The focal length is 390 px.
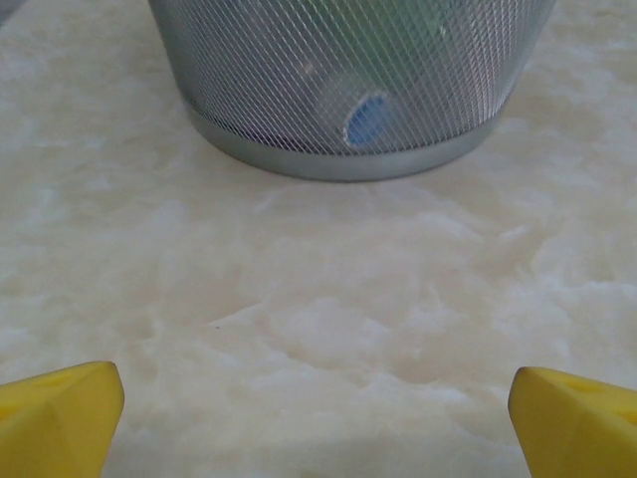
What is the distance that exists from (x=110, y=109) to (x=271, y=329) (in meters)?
0.19

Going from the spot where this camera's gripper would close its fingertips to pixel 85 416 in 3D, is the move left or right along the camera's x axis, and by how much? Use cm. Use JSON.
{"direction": "left", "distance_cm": 4.9}

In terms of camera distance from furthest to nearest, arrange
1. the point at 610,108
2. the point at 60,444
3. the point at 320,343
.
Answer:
the point at 610,108, the point at 320,343, the point at 60,444

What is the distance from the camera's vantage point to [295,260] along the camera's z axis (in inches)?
6.85

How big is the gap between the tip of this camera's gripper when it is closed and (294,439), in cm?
4.7

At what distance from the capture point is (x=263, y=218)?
7.48 inches

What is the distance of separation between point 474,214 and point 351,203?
59 mm

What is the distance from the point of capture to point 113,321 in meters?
0.16

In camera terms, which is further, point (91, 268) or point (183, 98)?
point (183, 98)

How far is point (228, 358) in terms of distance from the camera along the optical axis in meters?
0.15

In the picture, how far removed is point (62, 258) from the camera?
0.18 metres

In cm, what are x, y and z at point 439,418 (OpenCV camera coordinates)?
(4.3, 6.0, 13.2)

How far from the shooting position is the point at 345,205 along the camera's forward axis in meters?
0.19

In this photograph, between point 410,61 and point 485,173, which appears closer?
point 410,61

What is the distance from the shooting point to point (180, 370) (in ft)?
0.47

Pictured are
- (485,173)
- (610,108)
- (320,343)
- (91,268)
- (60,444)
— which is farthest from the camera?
(610,108)

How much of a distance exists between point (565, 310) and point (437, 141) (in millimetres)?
94

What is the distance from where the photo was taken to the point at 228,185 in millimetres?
205

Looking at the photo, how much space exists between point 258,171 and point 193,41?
68 mm

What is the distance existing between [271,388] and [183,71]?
159 mm

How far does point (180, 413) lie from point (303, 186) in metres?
0.12

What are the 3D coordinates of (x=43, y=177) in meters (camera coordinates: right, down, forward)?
(-0.147, -0.035, 0.212)

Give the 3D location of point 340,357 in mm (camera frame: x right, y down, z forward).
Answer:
(11, 43, 146)

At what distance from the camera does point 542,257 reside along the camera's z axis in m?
0.17

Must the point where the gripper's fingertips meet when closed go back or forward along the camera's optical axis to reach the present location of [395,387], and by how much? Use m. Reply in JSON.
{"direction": "forward", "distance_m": 0.045}

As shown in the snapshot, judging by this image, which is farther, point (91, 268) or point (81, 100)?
point (81, 100)

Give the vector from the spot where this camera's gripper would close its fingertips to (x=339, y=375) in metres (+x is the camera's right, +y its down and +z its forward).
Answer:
(0.009, 0.014, 0.048)
